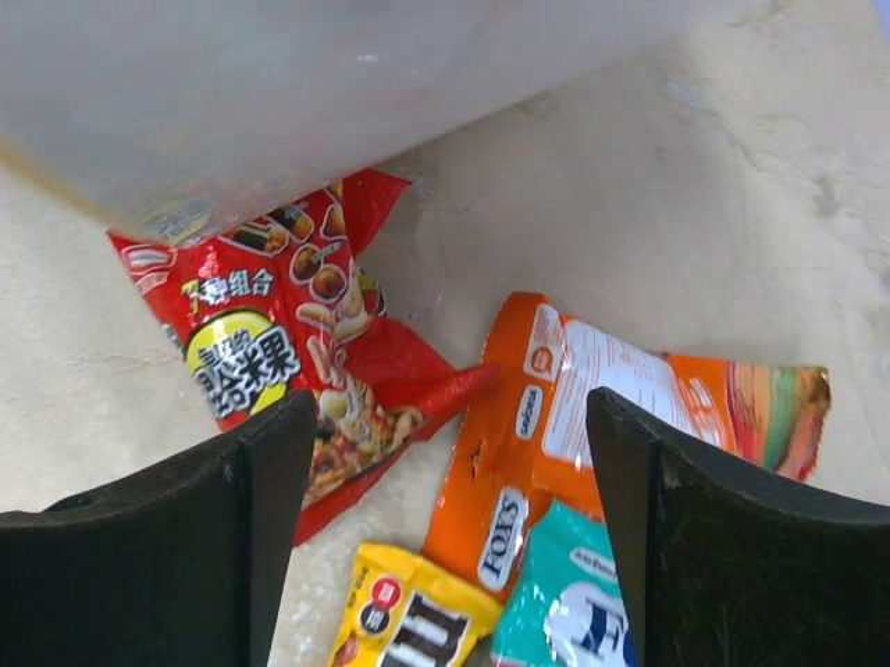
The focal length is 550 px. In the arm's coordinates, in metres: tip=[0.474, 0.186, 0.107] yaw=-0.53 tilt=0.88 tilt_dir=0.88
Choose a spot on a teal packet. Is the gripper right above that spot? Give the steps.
Teal packet: pixel (563, 619)
Going straight down, the gripper lands at: (428, 384)
Gap right in the image ~ 0.055 m
Gap up in the image ~ -0.095 m
Image right, in the arm's axes = (cos(yaw), sin(yaw)) = (cos(-0.53), sin(-0.53)) = (0.863, -0.506)
Image up, in the arm's axes = (-sin(yaw), cos(yaw)) = (0.506, 0.863)
Move = gap right * image right + gap up * image up = 0.055 * (0.863, -0.506) + (-0.095) * (0.506, 0.863) = (-0.001, -0.110) m
New position = tip + move = (0.474, 0.186) + (-0.001, -0.110) = (0.473, 0.076) m
Distance to move = sqrt((-0.001)**2 + (-0.110)**2) = 0.110 m
Lined up (within 0.02 m)? 0.110 >= 0.02, so no
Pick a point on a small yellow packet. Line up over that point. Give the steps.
Small yellow packet: pixel (412, 614)
Going straight down, the gripper lands at: (428, 384)
Gap right in the image ~ -0.002 m
Gap up in the image ~ -0.099 m
Image right, in the arm's axes = (cos(yaw), sin(yaw)) = (cos(-0.53), sin(-0.53)) = (0.863, -0.506)
Image up, in the arm's axes = (-sin(yaw), cos(yaw)) = (0.506, 0.863)
Move = gap right * image right + gap up * image up = -0.002 * (0.863, -0.506) + (-0.099) * (0.506, 0.863) = (-0.052, -0.084) m
New position = tip + move = (0.474, 0.186) + (-0.052, -0.084) = (0.422, 0.102) m
Distance to move = sqrt((-0.052)**2 + (-0.084)**2) = 0.099 m
Lined up before moving (within 0.02 m)? 0.099 >= 0.02, so no
